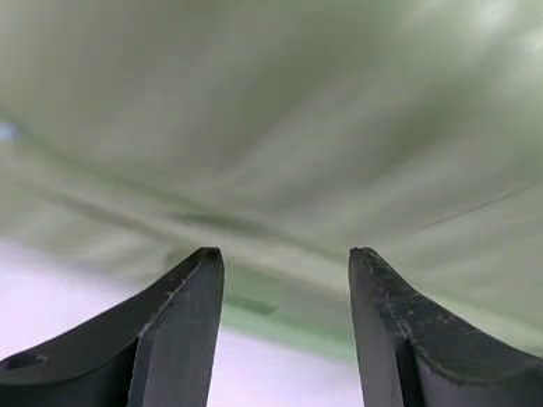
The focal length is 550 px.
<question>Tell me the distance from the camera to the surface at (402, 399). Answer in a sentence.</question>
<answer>Its depth is about 6.9 cm.</answer>
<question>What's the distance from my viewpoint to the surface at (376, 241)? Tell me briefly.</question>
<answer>19.1 cm.</answer>
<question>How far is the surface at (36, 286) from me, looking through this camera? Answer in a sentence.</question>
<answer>The camera is 25.5 cm from the surface at (36, 286).</answer>
